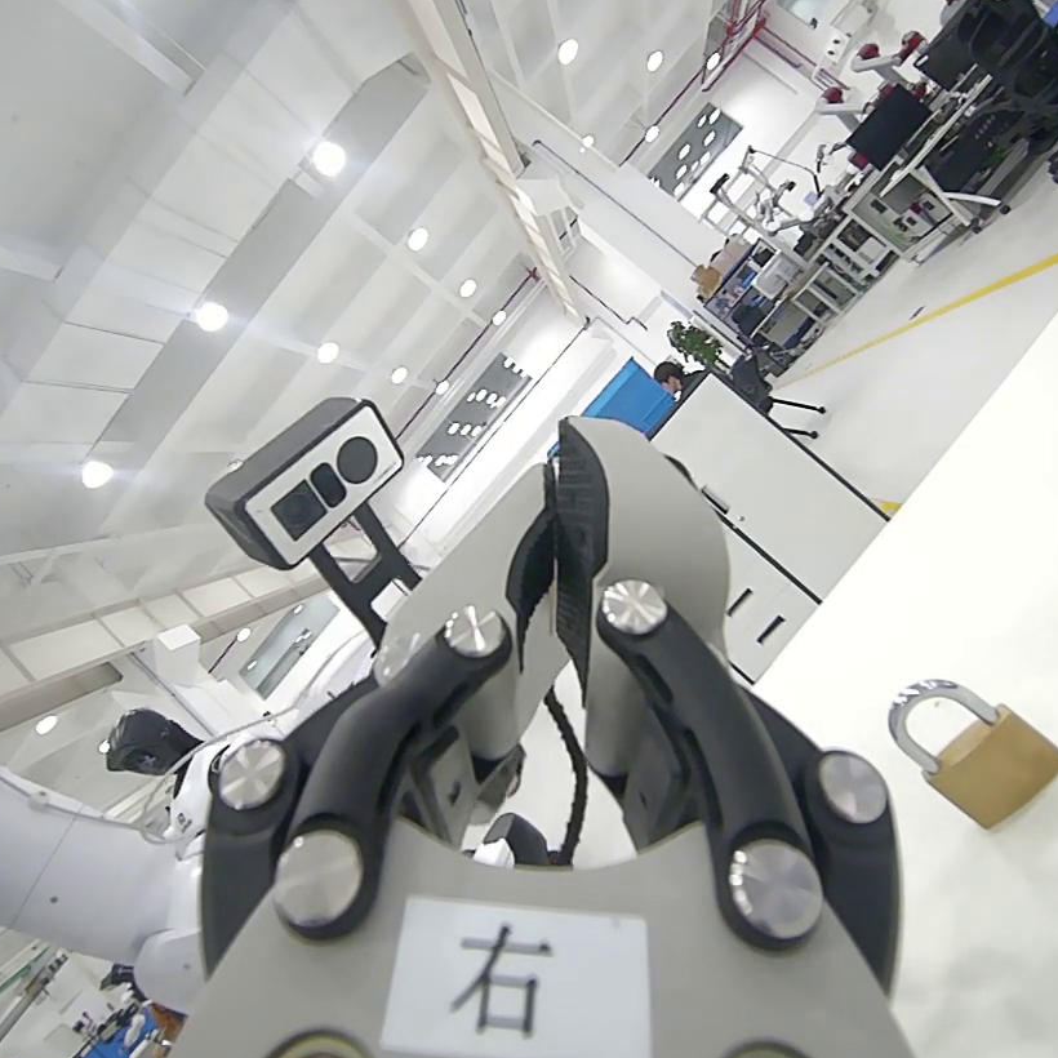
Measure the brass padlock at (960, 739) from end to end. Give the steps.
True size ≈ 6.4 cm
Opposite edges: (900, 691), (1033, 798)
Apparent size = sqrt((1033 - 900)^2 + (798 - 691)^2) = 171 px
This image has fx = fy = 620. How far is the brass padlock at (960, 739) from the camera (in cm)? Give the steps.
Distance = focal length * true size / apparent size = 620 * 6.4 / 171 = 23.2 cm
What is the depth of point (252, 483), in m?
0.212
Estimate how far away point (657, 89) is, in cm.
678.5
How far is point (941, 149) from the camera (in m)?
4.005
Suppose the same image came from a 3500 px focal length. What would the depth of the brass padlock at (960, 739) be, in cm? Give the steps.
Distance = focal length * true size / apparent size = 3500 * 6.4 / 171 = 131.0 cm
